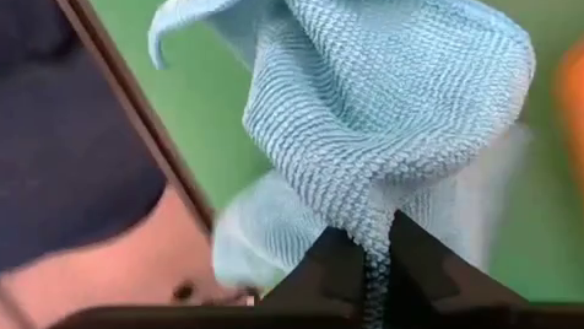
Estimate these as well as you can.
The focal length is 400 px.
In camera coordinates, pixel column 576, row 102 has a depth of 0.175m.
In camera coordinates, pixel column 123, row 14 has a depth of 0.239m.
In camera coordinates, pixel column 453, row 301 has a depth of 0.055m.
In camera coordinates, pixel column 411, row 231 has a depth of 0.080m.
